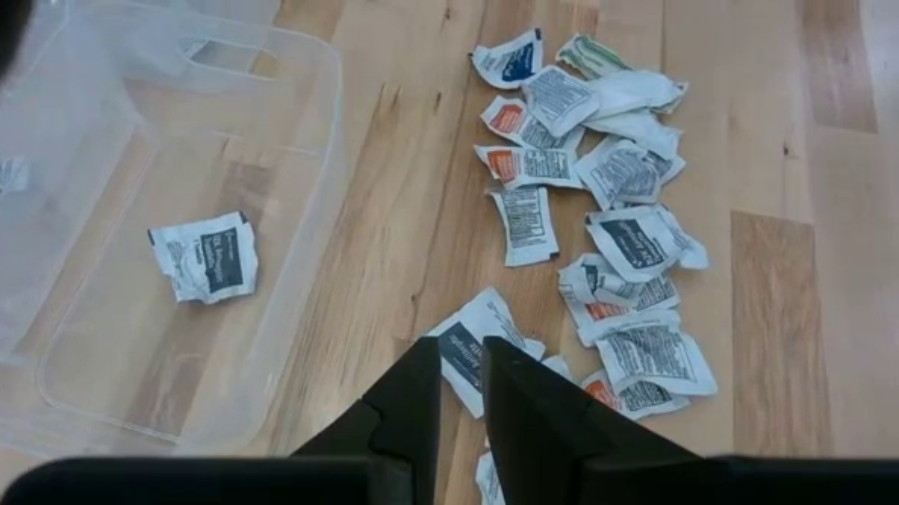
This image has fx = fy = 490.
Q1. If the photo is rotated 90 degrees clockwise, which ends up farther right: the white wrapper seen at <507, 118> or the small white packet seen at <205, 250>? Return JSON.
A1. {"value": "the white wrapper"}

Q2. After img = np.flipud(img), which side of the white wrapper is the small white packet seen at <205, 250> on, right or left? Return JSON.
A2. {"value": "left"}

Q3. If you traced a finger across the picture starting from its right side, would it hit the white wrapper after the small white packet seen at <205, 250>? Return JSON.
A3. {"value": "no"}

